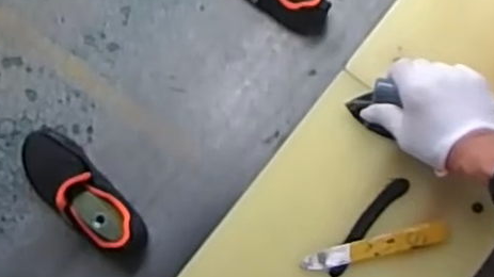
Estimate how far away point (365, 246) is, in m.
0.806
